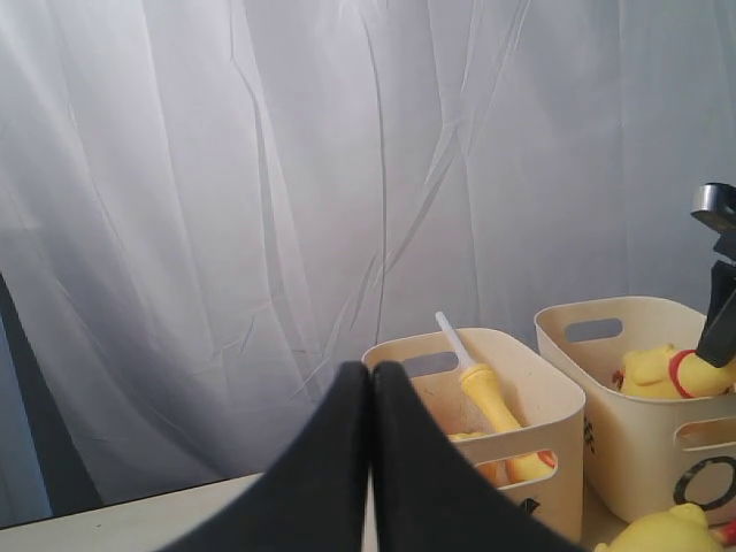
Question: What's the camera depth reading for the spot at pixel (x=633, y=156)?
A) 1758 mm
B) 872 mm
Answer: B

Question: Determine whether the spot at pixel (x=489, y=384) is located at a distance greater than 300 mm from the camera.
A) Yes
B) No
Answer: A

Question: How far into the scene is the spot at pixel (x=46, y=505), counting from the camera?
A) 1035 mm
B) 489 mm
Answer: A

